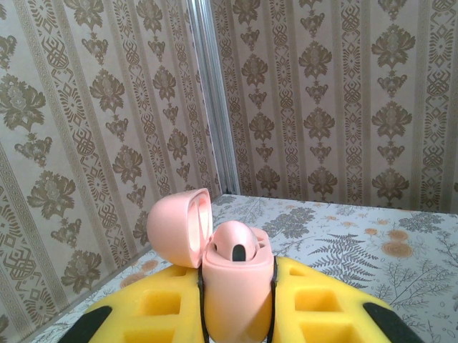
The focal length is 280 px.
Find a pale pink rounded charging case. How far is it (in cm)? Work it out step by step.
Pixel: (234, 255)
Edge pixels: (178, 194), (268, 330)
Apparent size = √((268 - 178)² + (330 - 194)²) = 163 px
Real size ≈ 4.6 cm
Distance = focal length × real size / apparent size = 280 × 4.6 / 163 = 7.9 cm
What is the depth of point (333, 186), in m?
0.650
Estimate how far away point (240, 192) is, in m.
0.797
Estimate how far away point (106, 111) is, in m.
0.483
